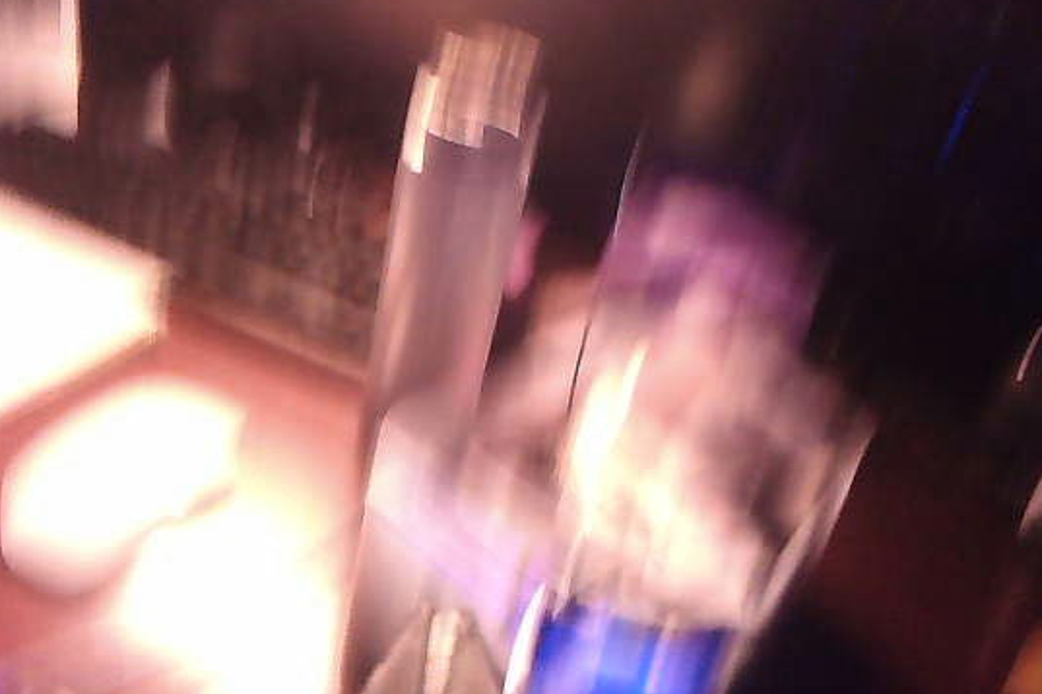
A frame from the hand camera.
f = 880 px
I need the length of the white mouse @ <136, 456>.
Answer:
~0.142 meters.
